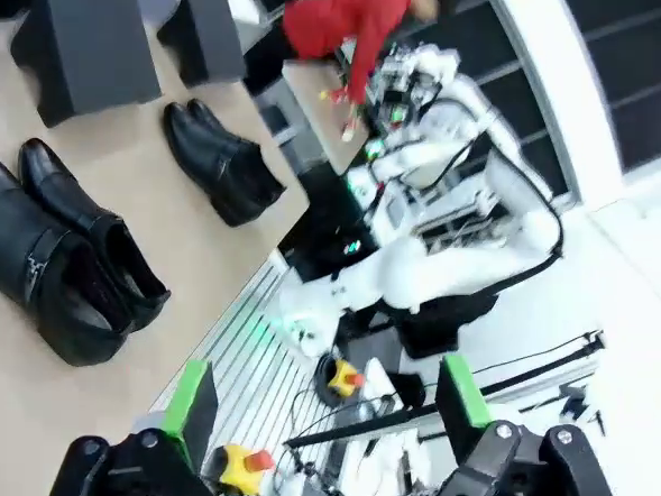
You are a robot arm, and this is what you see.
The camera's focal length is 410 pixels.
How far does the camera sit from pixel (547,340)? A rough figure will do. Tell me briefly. The estimated depth of pixel (547,340) from the camera is 298 centimeters.
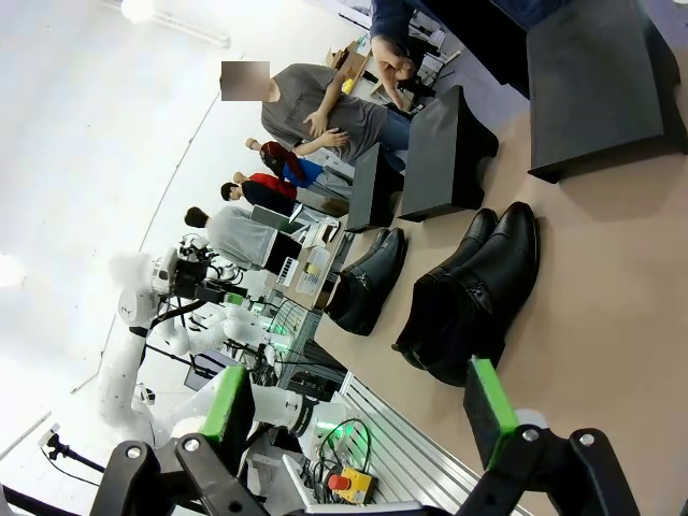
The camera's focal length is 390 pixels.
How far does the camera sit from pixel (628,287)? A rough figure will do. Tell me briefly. The estimated depth of pixel (628,287) from the camera is 33 centimeters.
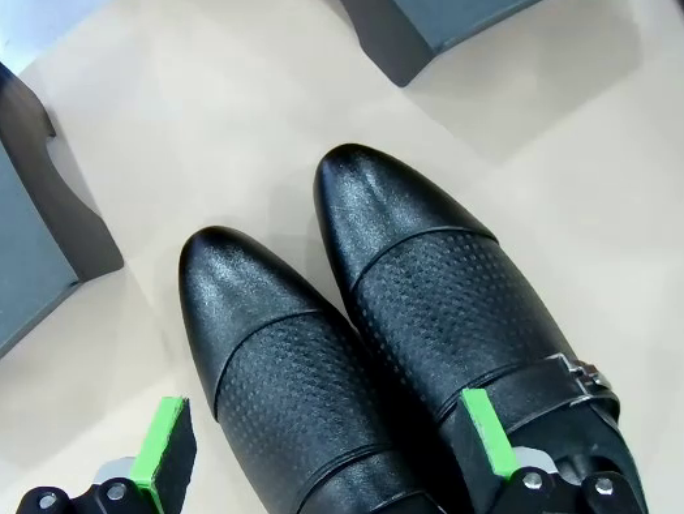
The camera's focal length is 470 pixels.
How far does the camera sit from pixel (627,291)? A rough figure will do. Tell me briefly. The estimated depth of pixel (627,291) from the camera is 24 centimeters.
